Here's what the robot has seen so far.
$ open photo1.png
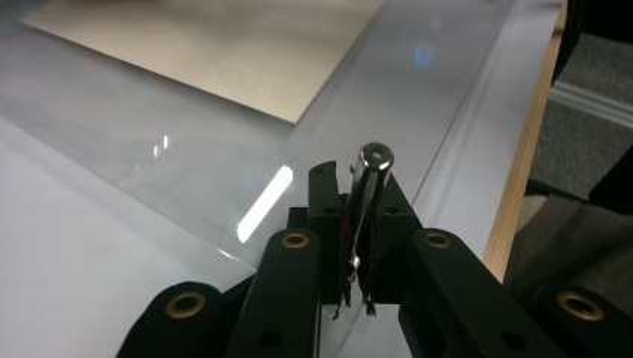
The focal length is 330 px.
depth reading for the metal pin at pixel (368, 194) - 7.9 cm
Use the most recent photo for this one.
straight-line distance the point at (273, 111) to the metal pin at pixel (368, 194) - 10.5 cm
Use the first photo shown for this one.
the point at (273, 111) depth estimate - 17.0 cm
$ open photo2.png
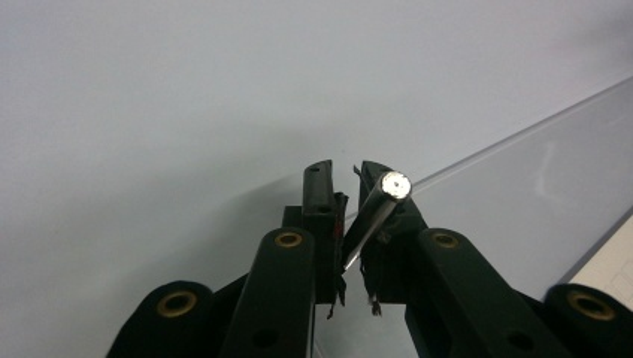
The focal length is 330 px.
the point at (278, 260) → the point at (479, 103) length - 15.8 cm
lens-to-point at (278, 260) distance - 6.6 cm
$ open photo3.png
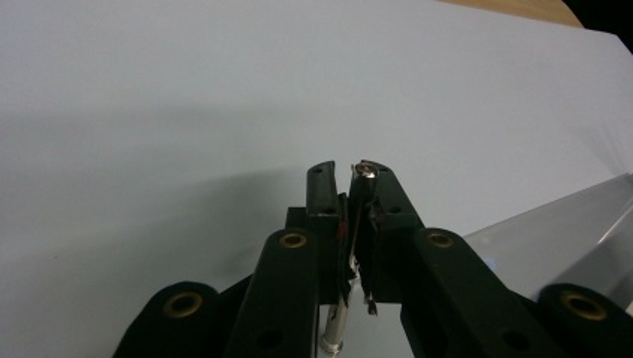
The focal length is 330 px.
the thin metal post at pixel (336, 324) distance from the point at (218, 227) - 5.5 cm
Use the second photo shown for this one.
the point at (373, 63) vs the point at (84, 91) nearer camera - the point at (84, 91)
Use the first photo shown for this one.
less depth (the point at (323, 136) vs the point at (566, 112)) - the point at (323, 136)
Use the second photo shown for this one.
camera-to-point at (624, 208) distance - 15.9 cm
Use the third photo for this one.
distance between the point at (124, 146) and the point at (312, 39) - 11.7 cm
